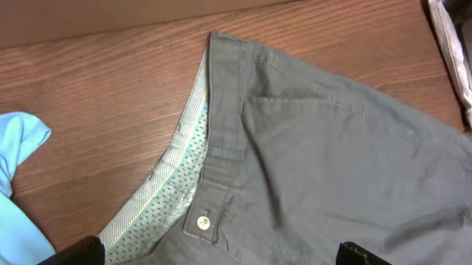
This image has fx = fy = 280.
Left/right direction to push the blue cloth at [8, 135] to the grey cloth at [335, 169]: right.
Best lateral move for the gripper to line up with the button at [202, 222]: left.
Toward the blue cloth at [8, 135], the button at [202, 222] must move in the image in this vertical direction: up.
